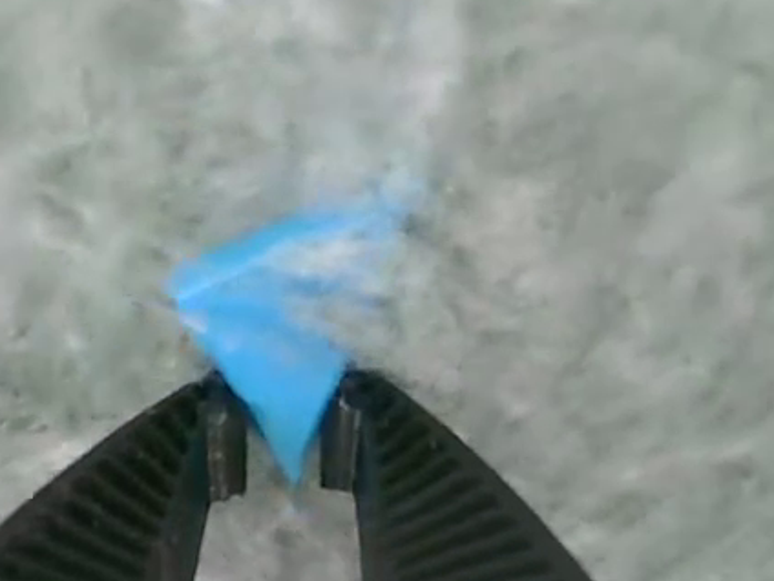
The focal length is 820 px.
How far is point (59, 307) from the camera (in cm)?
10.8
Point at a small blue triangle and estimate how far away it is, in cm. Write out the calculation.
Pixel: (236, 296)
Endpoints: (172, 280), (331, 339)
Apparent size = √((331 − 172)² + (339 − 280)²) = 170 px
True size ≈ 2.2 cm
Distance from the camera = focal length × true size ÷ apparent size = 820 × 2.2 ÷ 170 = 10.6 cm
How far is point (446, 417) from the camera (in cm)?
11.6
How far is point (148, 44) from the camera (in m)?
0.093
